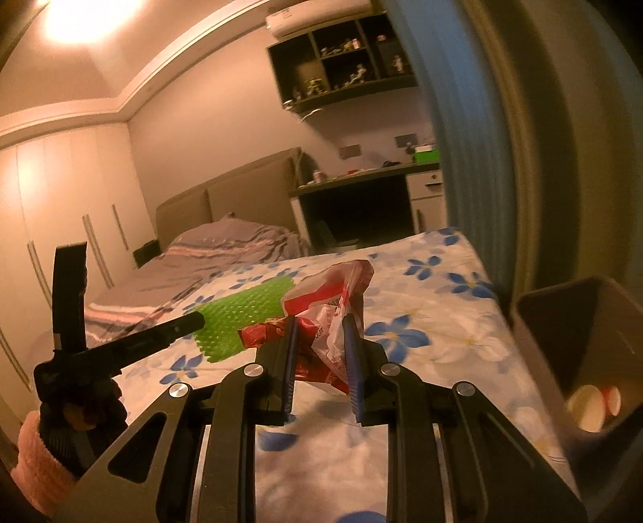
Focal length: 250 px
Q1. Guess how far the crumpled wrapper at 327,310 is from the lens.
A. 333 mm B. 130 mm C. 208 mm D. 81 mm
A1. B

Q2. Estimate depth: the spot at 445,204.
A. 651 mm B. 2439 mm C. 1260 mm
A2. C

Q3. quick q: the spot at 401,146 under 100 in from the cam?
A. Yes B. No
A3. A

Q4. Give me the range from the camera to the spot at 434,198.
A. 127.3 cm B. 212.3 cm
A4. A

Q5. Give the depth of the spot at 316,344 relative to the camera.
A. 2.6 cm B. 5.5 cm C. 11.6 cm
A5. C

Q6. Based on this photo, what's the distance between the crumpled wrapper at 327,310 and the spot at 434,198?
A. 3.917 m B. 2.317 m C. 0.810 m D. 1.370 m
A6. D

